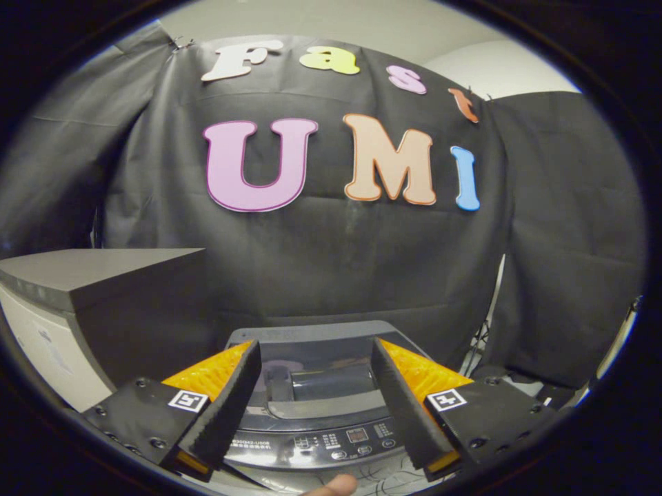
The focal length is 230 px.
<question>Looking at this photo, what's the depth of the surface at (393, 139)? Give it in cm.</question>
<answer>It's 58.8 cm away.</answer>
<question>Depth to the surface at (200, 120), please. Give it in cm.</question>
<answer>It's 46.7 cm away.</answer>
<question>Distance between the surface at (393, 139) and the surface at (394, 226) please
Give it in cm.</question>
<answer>Around 30.5 cm.</answer>
